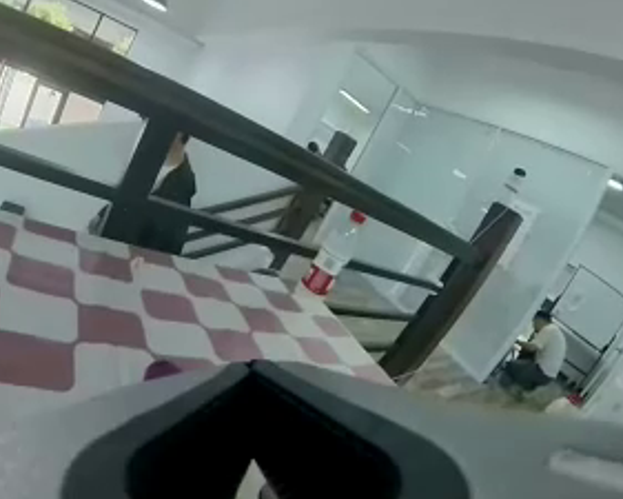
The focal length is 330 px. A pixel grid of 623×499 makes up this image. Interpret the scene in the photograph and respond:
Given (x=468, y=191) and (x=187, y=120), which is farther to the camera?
(x=468, y=191)

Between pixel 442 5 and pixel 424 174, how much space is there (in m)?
2.449

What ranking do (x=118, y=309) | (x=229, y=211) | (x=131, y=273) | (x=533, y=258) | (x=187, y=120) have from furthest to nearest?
(x=533, y=258)
(x=229, y=211)
(x=187, y=120)
(x=131, y=273)
(x=118, y=309)

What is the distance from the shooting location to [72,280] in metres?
0.380

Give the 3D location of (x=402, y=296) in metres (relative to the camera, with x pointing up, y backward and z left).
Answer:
(-0.599, -4.363, -1.162)

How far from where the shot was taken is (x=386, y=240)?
4415 mm

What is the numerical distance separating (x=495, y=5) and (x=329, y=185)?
2.113 metres

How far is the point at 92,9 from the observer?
426.1 cm

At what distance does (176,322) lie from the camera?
0.451 metres

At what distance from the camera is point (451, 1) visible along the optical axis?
205.1cm

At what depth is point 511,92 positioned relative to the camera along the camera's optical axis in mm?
3595

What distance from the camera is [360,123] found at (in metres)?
4.361

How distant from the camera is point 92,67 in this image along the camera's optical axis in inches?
16.16

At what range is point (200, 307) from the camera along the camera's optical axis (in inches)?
20.39

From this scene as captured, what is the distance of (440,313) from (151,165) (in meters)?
1.617

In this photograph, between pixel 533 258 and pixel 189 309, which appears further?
pixel 533 258

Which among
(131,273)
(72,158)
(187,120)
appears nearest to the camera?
(131,273)

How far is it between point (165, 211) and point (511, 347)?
372.1cm

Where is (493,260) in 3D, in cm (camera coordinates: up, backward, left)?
(-7.4, -178.7, -98.5)

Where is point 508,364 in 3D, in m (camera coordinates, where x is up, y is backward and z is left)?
(-1.290, -3.567, -2.200)

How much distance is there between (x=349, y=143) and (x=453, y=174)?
2.026m

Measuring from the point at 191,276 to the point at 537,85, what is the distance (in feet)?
14.352
